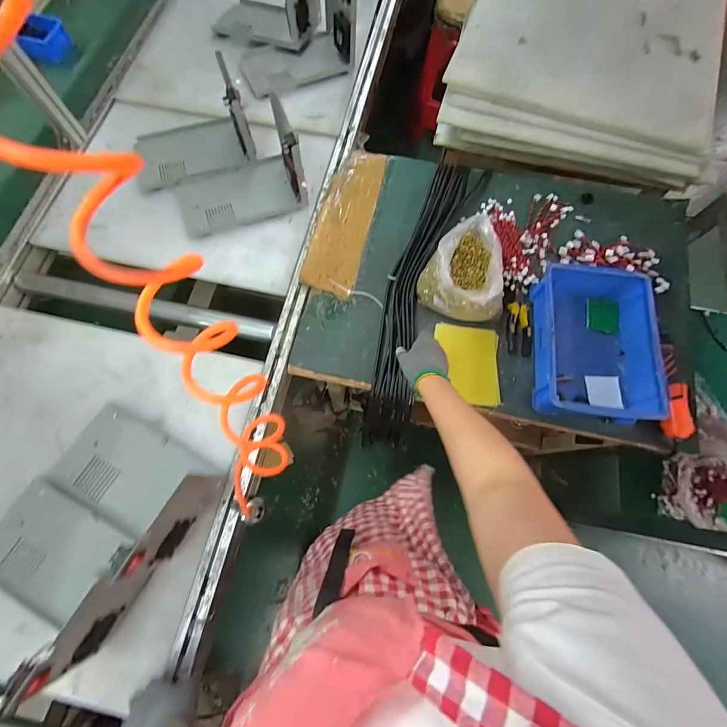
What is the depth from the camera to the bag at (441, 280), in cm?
71.8
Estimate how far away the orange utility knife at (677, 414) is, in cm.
70.0
